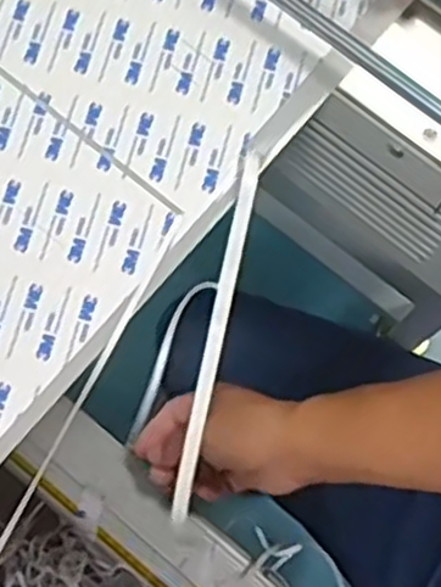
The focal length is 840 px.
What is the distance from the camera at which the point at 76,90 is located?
0.448 metres

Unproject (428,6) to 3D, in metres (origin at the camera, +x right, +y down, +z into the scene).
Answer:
(0.115, -0.158, 0.477)

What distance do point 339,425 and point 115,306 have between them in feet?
0.575

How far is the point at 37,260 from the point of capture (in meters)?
0.419

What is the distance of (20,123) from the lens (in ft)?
1.448

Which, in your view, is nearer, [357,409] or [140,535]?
[357,409]

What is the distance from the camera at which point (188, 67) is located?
1.488ft

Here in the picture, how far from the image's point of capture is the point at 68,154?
0.437m

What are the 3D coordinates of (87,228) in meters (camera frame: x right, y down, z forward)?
(-0.067, -0.032, 0.424)

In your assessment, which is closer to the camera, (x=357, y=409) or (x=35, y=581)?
(x=357, y=409)

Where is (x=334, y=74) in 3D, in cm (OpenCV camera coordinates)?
(6.0, -11.5, 45.3)

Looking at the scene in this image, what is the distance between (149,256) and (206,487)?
0.243 meters

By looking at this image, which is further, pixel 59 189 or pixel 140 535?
pixel 140 535

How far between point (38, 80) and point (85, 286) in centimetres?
11.7

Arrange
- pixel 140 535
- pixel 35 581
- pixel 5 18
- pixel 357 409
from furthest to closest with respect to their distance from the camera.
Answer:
1. pixel 35 581
2. pixel 140 535
3. pixel 357 409
4. pixel 5 18

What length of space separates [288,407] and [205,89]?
0.215 meters

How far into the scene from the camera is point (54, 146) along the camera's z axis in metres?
0.437

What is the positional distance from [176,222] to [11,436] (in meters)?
0.133

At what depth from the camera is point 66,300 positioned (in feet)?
1.358

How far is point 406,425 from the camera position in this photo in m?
0.479

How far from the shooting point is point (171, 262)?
42.6 centimetres

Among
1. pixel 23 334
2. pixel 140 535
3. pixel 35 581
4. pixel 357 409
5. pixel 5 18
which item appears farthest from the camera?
pixel 35 581

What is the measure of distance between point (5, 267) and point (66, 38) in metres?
0.131
